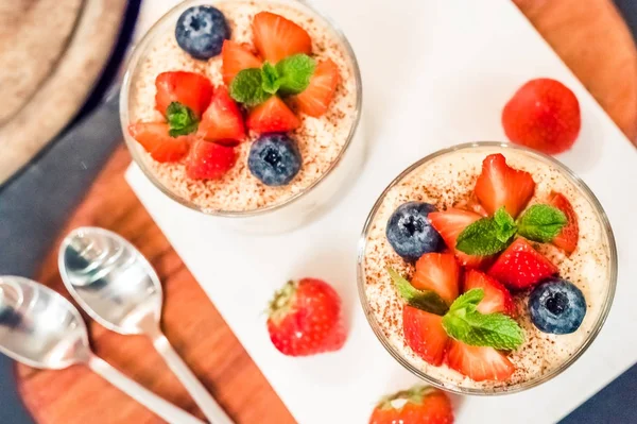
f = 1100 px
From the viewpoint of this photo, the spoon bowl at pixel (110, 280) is 0.405 meters away.
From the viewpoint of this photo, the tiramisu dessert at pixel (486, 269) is 0.343 meters away.
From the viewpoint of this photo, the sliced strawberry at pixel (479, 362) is 0.336 meters away.
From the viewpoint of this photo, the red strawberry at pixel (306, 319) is 0.380 meters away.
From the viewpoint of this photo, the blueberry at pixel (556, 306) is 0.327 meters away.
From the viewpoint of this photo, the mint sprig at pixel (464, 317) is 0.326 meters away.
